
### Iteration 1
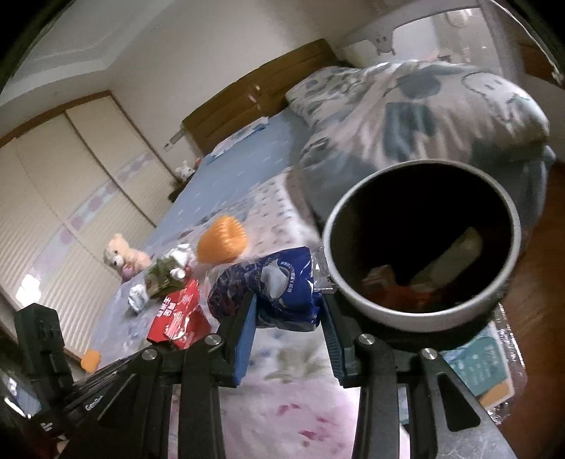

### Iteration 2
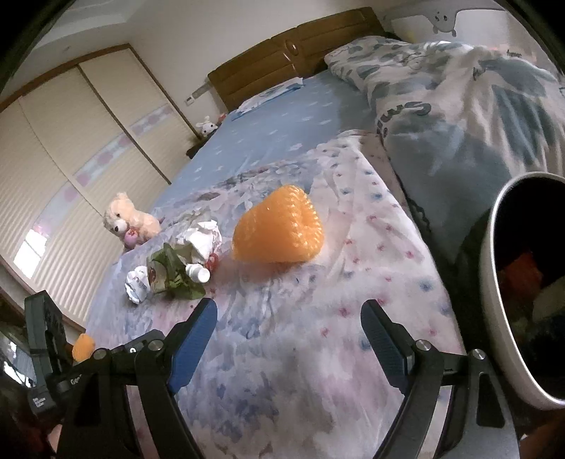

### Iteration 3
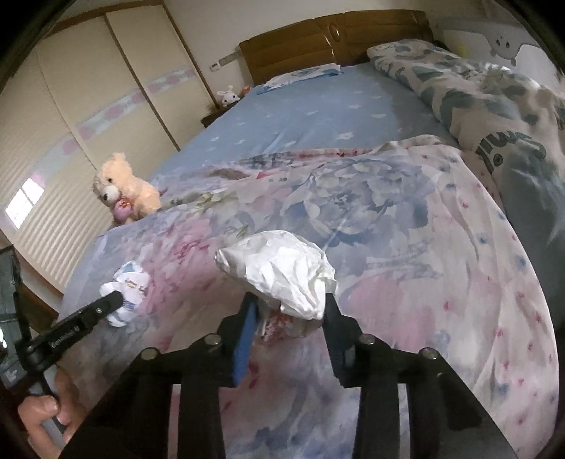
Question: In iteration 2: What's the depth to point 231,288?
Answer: 8.6 inches

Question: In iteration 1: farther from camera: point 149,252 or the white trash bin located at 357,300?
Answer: point 149,252

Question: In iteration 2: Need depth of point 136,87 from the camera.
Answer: 55.8 inches

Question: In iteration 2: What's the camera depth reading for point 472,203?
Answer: 6.1 inches

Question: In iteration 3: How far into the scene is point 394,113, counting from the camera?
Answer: 18.9 inches

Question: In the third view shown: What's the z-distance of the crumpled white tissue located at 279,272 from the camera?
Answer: 3.9 inches

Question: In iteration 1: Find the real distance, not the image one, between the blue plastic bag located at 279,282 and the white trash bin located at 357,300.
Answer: 3.1 inches

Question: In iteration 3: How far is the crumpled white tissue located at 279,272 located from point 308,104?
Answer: 34.6 inches

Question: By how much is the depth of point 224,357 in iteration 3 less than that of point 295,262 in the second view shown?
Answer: 5.0 inches

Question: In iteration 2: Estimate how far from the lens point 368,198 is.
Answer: 8.0 inches

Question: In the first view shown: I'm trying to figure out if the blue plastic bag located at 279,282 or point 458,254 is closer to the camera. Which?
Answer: the blue plastic bag located at 279,282

